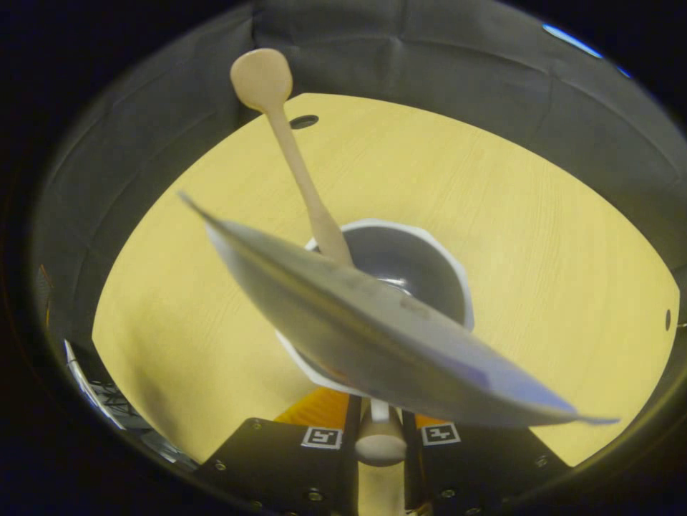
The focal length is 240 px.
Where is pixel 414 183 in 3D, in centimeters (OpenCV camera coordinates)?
(8.1, -10.0, 24.8)

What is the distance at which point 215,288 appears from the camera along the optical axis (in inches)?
8.83

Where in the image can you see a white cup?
(412, 265)

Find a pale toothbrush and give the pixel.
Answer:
(298,161)

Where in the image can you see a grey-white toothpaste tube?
(376, 330)

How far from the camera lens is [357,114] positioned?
33.7cm

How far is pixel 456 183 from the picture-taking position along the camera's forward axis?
241 mm

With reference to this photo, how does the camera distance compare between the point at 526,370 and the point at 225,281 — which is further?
the point at 225,281

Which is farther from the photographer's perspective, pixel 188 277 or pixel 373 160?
pixel 373 160

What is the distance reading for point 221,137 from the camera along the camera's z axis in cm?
57.6

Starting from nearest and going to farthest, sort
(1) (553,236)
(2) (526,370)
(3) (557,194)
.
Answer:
(2) (526,370) → (1) (553,236) → (3) (557,194)

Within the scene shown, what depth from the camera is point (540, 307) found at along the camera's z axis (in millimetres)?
164

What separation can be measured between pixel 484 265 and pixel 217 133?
81.6 cm

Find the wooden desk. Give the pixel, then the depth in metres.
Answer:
[548,215], 0.205 metres

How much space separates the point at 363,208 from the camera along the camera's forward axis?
240 millimetres

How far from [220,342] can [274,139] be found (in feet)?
1.12

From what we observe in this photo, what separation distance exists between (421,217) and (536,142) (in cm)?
35.6

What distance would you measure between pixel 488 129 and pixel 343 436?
544 mm

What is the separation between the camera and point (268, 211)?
0.840 ft

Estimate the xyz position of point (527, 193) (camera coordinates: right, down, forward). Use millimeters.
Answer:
(241, -103, 224)

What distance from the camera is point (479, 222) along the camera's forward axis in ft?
0.70
